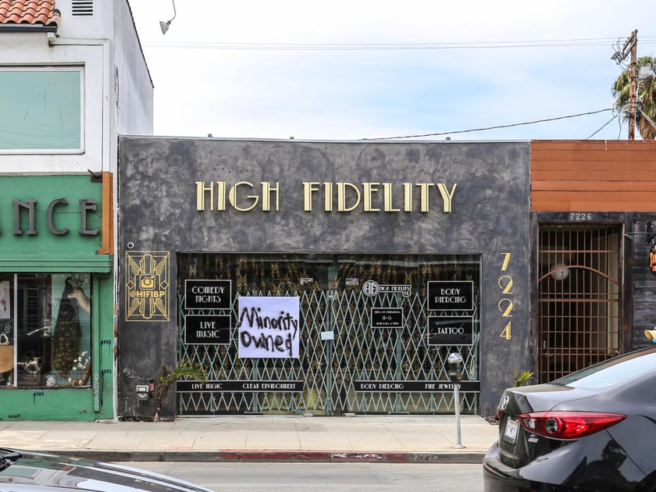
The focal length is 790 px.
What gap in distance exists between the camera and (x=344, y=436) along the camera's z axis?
11610 mm

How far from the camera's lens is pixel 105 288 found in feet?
41.7

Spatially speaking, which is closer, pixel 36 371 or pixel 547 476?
pixel 547 476

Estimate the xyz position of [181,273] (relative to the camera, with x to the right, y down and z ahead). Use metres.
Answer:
(-2.45, 0.46, 13.16)

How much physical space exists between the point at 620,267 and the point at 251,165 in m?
6.50

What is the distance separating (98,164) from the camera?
12.7 meters

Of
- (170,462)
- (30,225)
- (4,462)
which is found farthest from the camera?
(30,225)

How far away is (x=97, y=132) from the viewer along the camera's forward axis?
12.7m

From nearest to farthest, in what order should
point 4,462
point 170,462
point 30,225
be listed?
point 4,462 < point 170,462 < point 30,225

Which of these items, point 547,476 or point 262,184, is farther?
point 262,184

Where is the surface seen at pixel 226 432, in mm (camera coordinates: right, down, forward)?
(-1526, 2810, 11853)

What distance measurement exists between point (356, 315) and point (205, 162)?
3.61m

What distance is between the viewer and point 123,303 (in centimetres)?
1292

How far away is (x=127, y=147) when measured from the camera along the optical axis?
1301 cm

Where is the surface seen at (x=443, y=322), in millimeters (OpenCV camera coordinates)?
(1973, 1295, 13383)

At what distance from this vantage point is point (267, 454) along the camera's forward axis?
411 inches

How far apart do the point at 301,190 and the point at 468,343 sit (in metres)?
3.84

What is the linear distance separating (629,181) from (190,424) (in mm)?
8334

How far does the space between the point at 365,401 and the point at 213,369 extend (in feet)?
8.61

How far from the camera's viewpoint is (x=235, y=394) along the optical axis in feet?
43.2

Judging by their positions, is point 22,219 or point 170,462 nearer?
point 170,462

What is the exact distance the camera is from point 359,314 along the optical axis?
43.5 feet

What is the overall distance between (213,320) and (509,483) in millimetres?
8504
